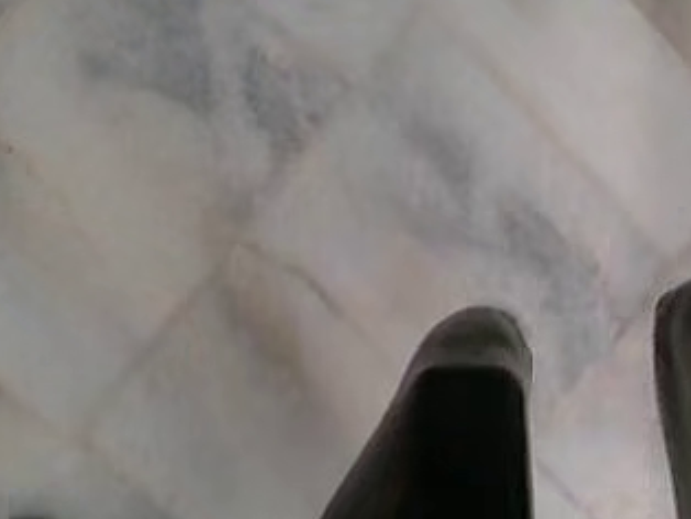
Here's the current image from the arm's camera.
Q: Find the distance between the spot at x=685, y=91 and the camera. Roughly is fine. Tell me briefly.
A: Approximately 68 cm.
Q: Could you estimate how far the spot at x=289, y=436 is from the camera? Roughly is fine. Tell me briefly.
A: 69 cm.
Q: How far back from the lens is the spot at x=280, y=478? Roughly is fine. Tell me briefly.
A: 68 cm from the camera.
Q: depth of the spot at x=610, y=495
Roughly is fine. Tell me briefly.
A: I'd say 65 cm.
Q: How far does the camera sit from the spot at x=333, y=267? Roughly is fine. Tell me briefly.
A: Somewhere near 70 cm.
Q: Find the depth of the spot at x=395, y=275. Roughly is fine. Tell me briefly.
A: Approximately 69 cm.
